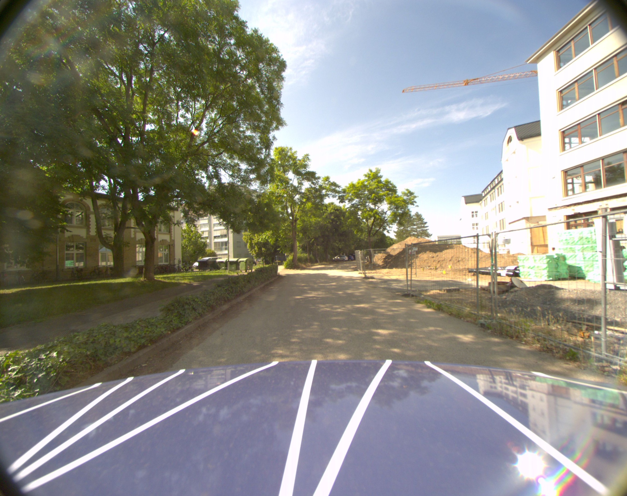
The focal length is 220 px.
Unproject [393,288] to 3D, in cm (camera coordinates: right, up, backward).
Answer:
(408, -199, -1145)

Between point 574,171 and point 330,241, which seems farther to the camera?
point 330,241

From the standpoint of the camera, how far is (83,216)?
1957 centimetres

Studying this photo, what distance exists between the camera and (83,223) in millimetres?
22307

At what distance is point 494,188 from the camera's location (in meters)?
54.6

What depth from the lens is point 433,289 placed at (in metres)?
10.6

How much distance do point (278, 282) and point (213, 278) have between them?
5.11 meters

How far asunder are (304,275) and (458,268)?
44.1 feet

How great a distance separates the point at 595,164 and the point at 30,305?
36.6m

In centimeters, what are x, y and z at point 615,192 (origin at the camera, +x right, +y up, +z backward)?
(2301, 439, -1683)

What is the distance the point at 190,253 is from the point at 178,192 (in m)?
40.4

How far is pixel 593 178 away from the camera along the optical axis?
2181 cm

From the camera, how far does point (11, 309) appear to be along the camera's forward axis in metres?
7.06

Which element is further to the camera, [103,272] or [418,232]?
[418,232]

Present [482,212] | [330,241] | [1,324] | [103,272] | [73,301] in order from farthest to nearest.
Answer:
[482,212], [330,241], [103,272], [73,301], [1,324]

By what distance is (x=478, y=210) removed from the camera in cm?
7025

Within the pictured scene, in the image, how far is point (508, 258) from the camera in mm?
15600

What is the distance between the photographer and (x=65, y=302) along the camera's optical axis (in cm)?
811

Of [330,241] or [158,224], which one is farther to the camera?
[330,241]

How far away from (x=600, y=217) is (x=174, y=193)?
2956 centimetres

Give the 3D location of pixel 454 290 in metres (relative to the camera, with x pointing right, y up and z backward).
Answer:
(6.59, -1.86, -10.41)

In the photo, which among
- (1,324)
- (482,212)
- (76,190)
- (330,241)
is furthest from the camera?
(482,212)

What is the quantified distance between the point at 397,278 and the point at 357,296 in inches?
274
